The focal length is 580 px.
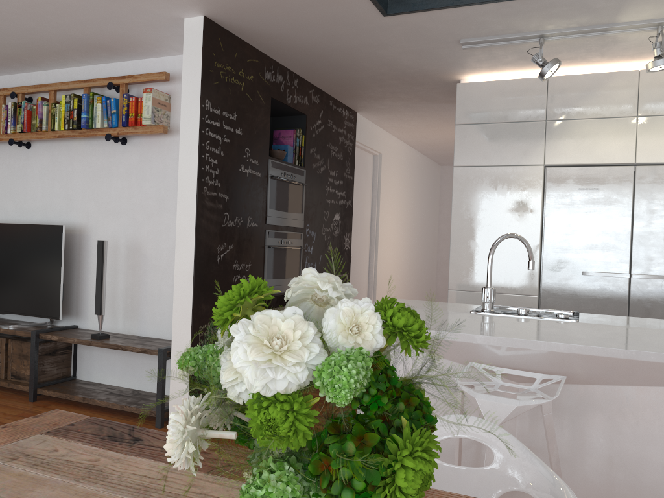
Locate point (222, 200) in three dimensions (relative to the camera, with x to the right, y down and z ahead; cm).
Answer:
(-68, -30, 357)

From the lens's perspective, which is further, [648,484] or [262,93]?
[262,93]

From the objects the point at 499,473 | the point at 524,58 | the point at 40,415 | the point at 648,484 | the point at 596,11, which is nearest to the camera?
the point at 40,415

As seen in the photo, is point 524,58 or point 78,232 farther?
point 78,232

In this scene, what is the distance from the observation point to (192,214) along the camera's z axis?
11.0ft

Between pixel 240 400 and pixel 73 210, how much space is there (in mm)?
4293

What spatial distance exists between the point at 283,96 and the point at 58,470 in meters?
3.46

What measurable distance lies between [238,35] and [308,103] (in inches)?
42.3

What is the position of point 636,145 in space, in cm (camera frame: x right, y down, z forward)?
(201, -68, 380)

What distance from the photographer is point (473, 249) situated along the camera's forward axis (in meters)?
4.20

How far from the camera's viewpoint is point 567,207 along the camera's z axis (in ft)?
13.0

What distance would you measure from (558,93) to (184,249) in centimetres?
273

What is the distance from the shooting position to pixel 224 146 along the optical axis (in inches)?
141

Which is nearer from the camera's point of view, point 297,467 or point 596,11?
point 297,467

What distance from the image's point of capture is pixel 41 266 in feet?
14.2

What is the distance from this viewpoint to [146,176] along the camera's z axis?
165 inches

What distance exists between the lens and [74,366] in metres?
4.45

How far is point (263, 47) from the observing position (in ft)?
12.6

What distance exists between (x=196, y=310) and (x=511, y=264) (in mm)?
2206

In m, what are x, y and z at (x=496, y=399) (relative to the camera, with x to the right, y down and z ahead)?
(0.57, 0.52, 2.00)

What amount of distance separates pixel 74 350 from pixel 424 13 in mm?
3497

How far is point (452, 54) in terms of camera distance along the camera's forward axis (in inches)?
150

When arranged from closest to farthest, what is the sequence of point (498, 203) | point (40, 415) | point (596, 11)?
1. point (40, 415)
2. point (596, 11)
3. point (498, 203)
